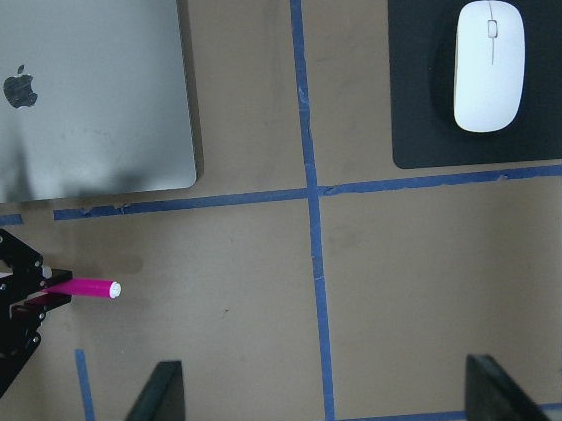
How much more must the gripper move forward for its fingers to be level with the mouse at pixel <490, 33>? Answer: around 0.254 metres
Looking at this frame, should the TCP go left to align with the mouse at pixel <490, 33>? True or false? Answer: false
